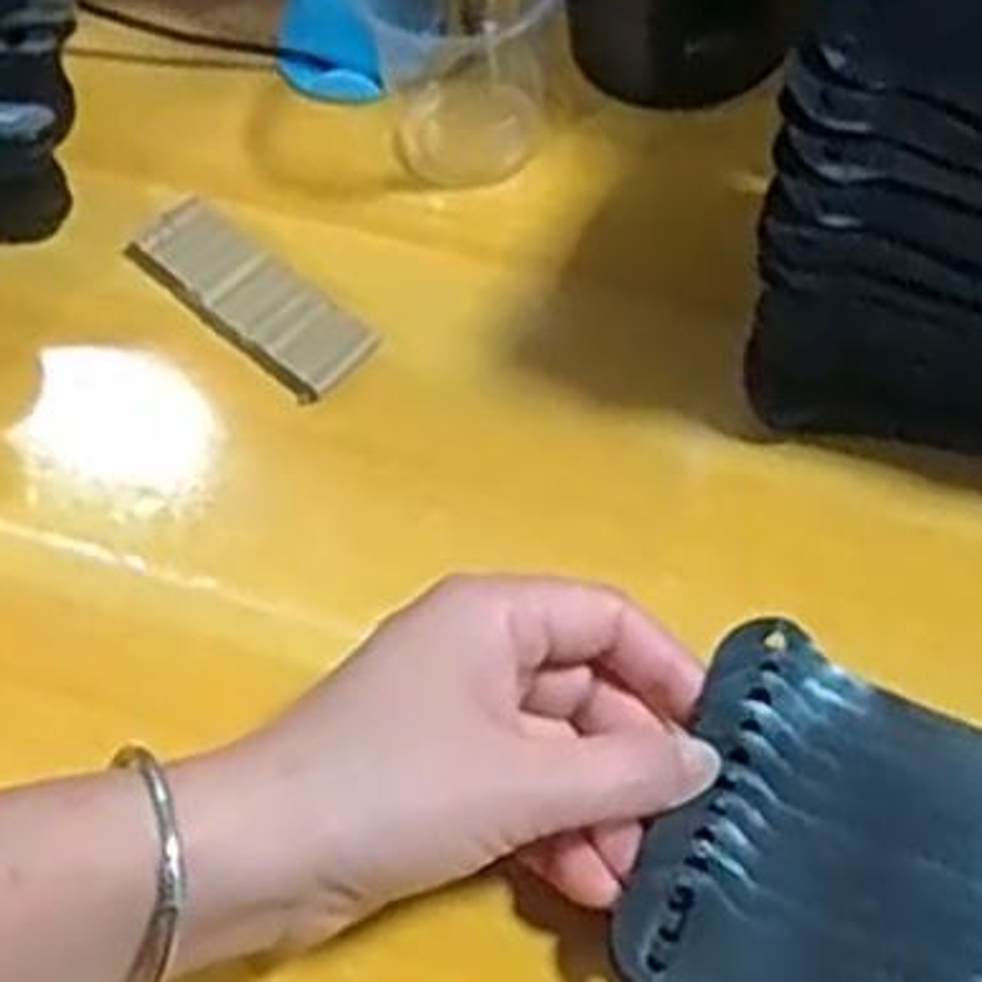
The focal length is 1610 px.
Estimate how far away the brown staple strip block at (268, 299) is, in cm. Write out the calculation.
Opposite edges: (154, 218), (352, 373)
Real size ≈ 7.6 cm
Apparent size = √((352 − 154)² + (373 − 218)²) = 251 px
Distance from the camera = focal length × real size / apparent size = 1610 × 7.6 / 251 = 48.7 cm
